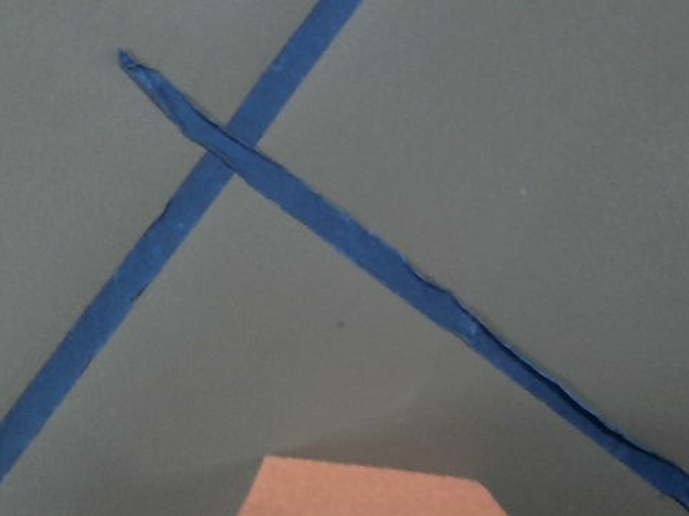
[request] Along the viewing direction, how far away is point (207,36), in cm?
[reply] 18.6 cm
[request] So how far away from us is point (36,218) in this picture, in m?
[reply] 0.182 m
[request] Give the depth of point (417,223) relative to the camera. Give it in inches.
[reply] 7.2 in
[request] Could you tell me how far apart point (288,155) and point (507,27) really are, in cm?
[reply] 7.1 cm
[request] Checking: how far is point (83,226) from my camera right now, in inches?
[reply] 7.2 in
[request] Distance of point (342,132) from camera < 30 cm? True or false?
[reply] True
